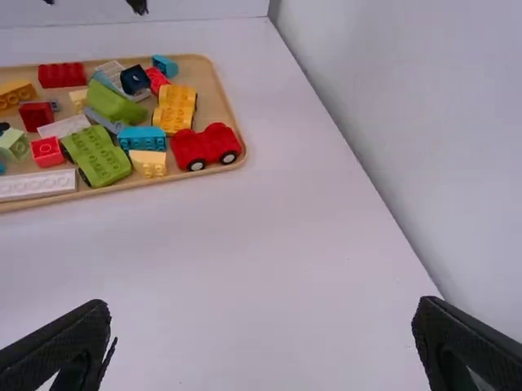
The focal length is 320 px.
Q: how far from the green car at (103, 163) are the gripper tips right now
Report lengths in cm. Digits only.
A: 39.3
